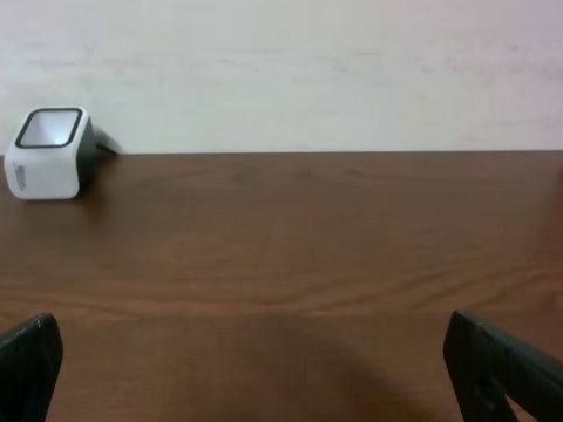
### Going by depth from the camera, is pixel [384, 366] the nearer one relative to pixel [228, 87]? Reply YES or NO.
YES

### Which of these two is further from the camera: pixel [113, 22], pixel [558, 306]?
pixel [113, 22]

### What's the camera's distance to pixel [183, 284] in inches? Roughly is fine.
14

